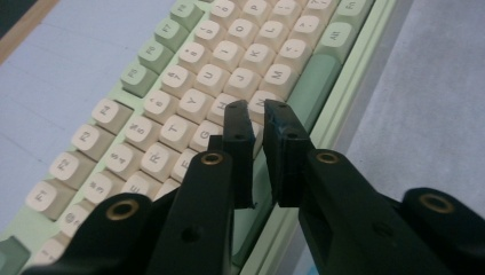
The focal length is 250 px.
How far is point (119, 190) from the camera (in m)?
0.134
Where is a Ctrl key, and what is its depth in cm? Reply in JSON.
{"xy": [14, 253], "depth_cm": 12.9}
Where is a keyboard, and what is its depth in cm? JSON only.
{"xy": [253, 50], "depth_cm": 14.8}
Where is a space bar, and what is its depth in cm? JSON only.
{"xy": [317, 79], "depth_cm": 13.3}
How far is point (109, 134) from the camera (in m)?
0.148
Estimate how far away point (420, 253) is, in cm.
4.6
